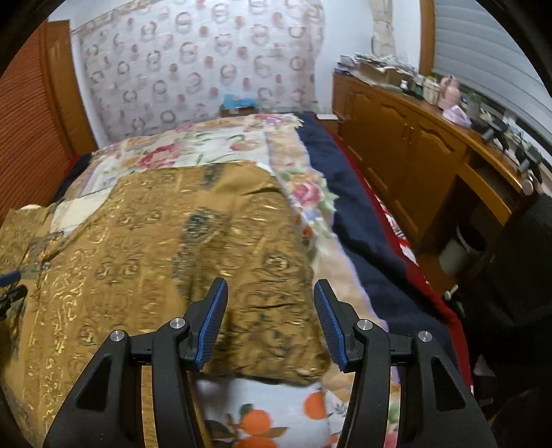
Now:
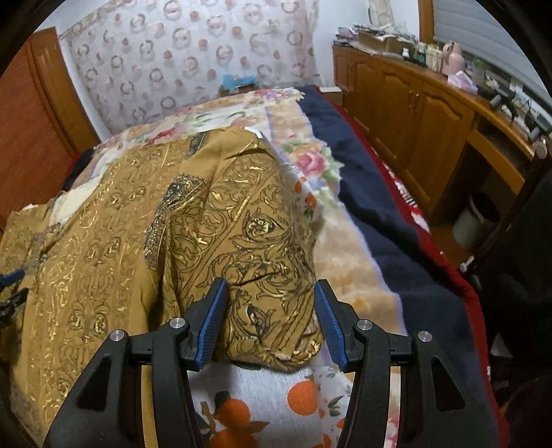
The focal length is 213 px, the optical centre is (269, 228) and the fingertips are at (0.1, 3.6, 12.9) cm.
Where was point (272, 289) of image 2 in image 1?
[291, 317]
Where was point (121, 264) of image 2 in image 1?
[142, 287]
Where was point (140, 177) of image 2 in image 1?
[153, 199]
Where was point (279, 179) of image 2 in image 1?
[290, 218]
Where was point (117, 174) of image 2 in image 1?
[127, 193]
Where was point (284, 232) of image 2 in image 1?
[299, 269]
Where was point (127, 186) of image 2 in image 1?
[140, 207]
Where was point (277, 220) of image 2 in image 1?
[293, 258]
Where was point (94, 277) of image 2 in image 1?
[108, 296]
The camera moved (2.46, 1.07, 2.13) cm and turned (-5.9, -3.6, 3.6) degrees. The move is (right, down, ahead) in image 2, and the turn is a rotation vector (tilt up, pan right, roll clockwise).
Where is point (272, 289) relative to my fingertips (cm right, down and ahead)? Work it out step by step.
In image 1: (291, 317)
Lens distortion: too large to triangulate
Depth by eye ≈ 11.5 cm
Right of the camera = (x − centre x) × depth / focal length = (272 − 269) × 11.5 / 213 = 0.2 cm
Down from the camera = (y − centre y) × depth / focal length = (289 − 228) × 11.5 / 213 = 3.3 cm
Offset = (right, down, depth) − fingertips = (0.2, 3.3, 11.5) − (0.1, 3.6, 12.9) = (0.1, -0.3, -1.4) cm
If I closed now, would that point be between the fingertips? yes
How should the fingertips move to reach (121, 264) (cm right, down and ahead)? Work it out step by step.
In image 1: (142, 287)
Lens distortion: too large to triangulate
Depth by eye ≈ 13.7 cm
Right of the camera ≈ -11.7 cm
Down from the camera ≈ 2.9 cm
Offset = (right, down, depth) − fingertips = (-11.7, 2.9, 13.7) − (0.1, 3.6, 12.9) = (-11.8, -0.7, 0.8) cm
If I closed now, would that point be between the fingertips? no
